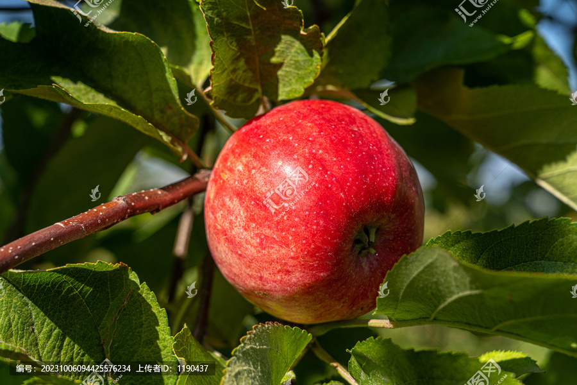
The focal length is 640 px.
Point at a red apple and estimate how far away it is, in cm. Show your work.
Position in the image: (312, 210)
Edges: (275, 316), (349, 108)
Span in pixels = √((349 − 275)² + (316 − 108)²) = 221 px
Real span ≈ 7.6 cm
Depth = focal length × real span / span in pixels = 640 × 7.6 / 221 = 22.0 cm
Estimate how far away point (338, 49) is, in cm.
26.5
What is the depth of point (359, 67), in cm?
27.1
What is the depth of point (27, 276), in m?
0.207
